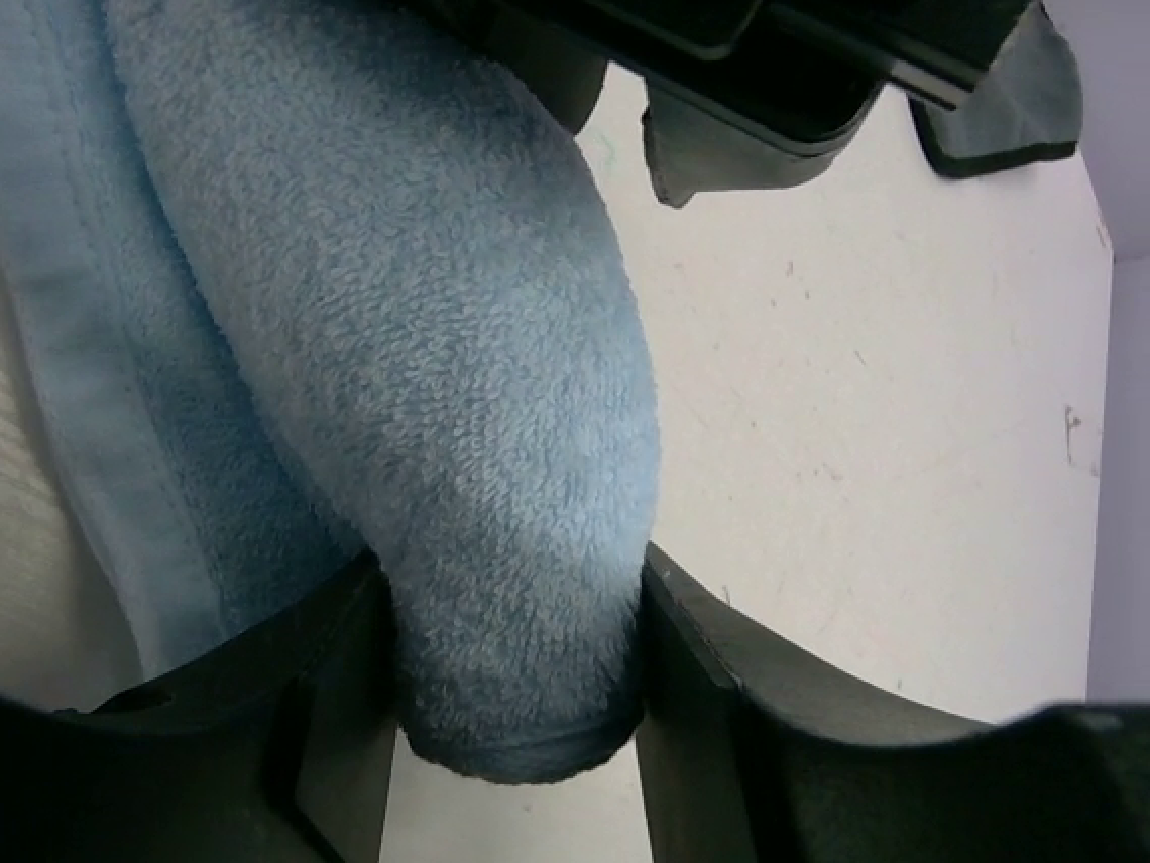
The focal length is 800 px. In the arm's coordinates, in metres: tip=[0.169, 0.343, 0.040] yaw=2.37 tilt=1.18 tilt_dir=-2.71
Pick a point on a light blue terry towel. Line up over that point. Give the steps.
Light blue terry towel: at (327, 311)
Going straight down, the gripper lands at: (415, 560)
Offset right in the picture: about -0.048 m
Offset up in the picture: about 0.031 m
Picture right, in the arm's axes = (cos(yaw), sin(yaw)) = (cos(2.37), sin(2.37)) = (-0.717, 0.697)
Picture up, in the arm's axes = (-sin(yaw), cos(yaw)) = (-0.697, -0.717)
Move = offset right * picture right + offset up * picture up = -0.048 * (-0.717, 0.697) + 0.031 * (-0.697, -0.717) = (0.013, -0.056) m
Goal = tip + move = (0.169, 0.343) + (0.013, -0.056) = (0.182, 0.287) m
Length of the move = sqrt(0.013^2 + (-0.056)^2) = 0.057 m
Lined up before moving (within 0.02 m)? 0.057 >= 0.02, so no
